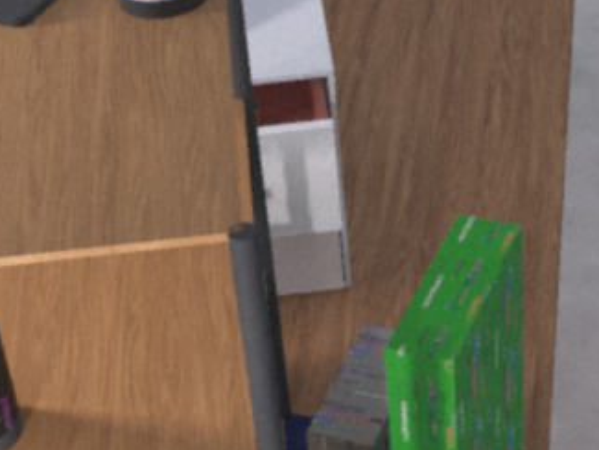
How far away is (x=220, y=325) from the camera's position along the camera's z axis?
4.048ft

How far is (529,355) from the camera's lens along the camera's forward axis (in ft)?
5.74

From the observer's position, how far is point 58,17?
1.23 m

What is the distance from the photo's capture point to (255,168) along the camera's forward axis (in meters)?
1.52

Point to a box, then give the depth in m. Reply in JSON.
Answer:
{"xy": [354, 430], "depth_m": 1.540}
